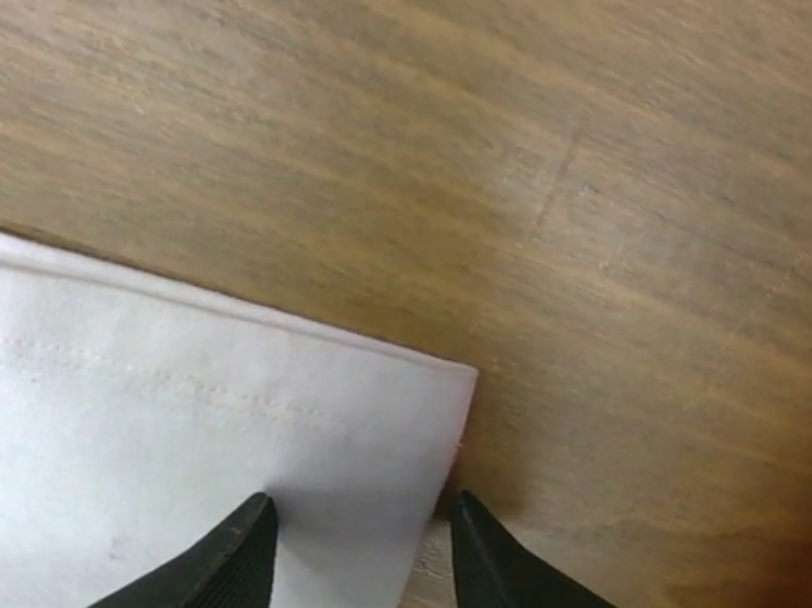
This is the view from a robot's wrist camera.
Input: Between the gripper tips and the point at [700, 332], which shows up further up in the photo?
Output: the point at [700, 332]
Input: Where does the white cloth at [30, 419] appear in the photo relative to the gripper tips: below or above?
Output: above
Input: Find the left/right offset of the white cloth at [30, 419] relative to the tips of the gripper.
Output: left: 67 mm
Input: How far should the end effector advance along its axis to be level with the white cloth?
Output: 13 mm
